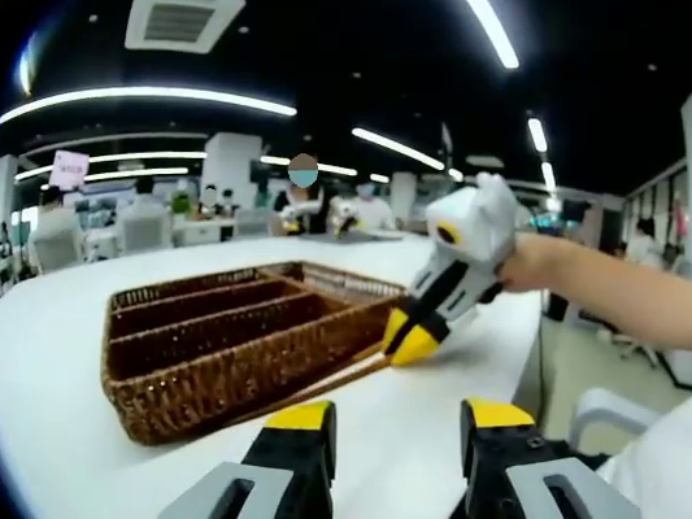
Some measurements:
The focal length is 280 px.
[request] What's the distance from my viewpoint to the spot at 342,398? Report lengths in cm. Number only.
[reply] 20.0
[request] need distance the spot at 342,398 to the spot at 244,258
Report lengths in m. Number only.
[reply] 0.647
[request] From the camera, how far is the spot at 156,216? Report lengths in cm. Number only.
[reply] 173.8
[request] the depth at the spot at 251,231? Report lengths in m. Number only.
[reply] 2.788
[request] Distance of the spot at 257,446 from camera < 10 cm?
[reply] yes
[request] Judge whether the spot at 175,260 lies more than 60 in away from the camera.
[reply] no
